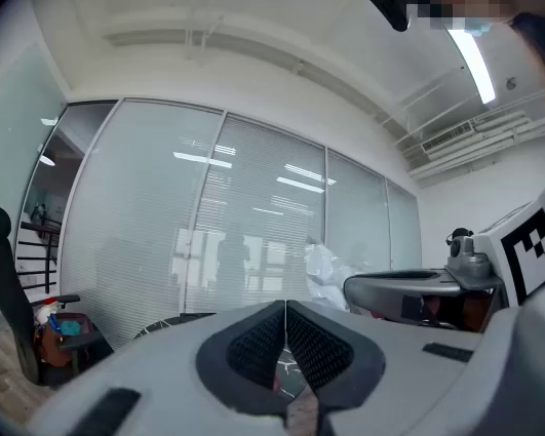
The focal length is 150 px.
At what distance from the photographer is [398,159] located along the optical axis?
2.223 m

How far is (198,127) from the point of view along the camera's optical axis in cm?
117.6

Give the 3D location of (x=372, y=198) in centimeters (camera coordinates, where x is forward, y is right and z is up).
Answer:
(170.3, 123.4, 25.5)

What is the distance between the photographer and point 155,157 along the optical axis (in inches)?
39.78

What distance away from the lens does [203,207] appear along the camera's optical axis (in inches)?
42.27

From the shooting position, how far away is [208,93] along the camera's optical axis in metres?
1.266

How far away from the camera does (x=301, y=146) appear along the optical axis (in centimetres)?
149.5

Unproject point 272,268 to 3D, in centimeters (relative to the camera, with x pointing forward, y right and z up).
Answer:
(114.5, -0.3, -38.5)

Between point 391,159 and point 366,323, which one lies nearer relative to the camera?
point 366,323

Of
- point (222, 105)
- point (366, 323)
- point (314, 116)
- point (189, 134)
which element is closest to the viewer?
point (366, 323)

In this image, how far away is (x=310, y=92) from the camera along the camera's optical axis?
1.749 metres

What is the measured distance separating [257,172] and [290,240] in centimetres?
62.9

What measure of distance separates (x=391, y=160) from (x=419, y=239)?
145.3cm

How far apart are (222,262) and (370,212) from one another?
1.668 meters

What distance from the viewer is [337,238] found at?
139.3 centimetres

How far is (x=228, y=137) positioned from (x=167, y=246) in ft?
3.243

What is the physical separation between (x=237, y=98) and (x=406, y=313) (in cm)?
187.5

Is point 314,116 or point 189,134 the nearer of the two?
point 189,134

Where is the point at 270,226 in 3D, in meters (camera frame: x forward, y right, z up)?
(1.211, -0.017, -0.064)

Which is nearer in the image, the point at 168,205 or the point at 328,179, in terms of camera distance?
the point at 168,205

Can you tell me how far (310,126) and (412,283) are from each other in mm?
1887

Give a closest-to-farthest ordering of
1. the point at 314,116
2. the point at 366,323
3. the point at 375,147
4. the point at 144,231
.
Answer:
the point at 366,323
the point at 144,231
the point at 314,116
the point at 375,147

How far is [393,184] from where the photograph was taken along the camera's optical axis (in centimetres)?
197.0
